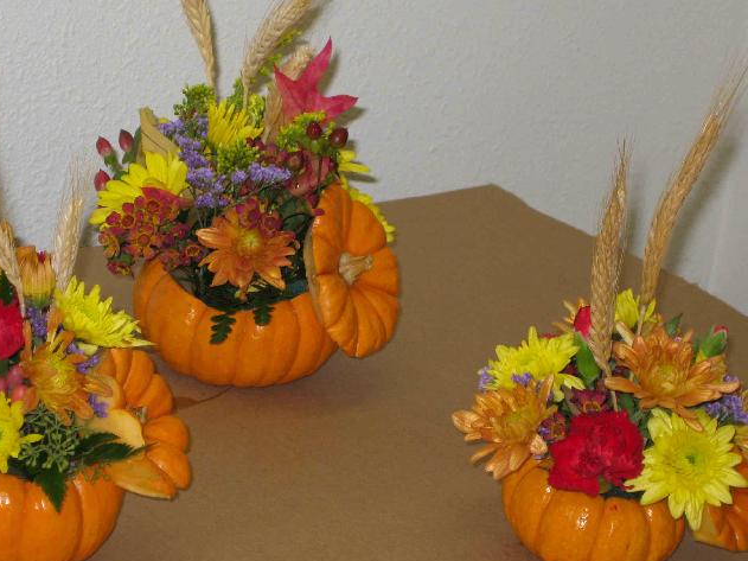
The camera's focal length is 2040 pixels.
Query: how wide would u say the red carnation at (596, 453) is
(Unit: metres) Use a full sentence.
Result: For the red carnation at (596, 453), the width is 0.053 metres.
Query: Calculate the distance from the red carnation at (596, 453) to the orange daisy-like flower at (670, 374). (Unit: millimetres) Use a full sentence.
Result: Going straight from the red carnation at (596, 453) to the orange daisy-like flower at (670, 374) covers 57 millimetres.
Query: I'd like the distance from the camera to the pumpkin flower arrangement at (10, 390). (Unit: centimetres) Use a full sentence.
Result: The distance from the camera to the pumpkin flower arrangement at (10, 390) is 102.4 centimetres.
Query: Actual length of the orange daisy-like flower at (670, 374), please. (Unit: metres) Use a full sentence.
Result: Lengthwise, the orange daisy-like flower at (670, 374) comes in at around 0.065 metres.
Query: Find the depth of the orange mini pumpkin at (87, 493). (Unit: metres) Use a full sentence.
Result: Seen from the camera, the orange mini pumpkin at (87, 493) lies at a depth of 1.056 metres.
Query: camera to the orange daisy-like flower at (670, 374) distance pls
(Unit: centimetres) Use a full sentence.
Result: The orange daisy-like flower at (670, 374) sits 104.6 centimetres from the camera.
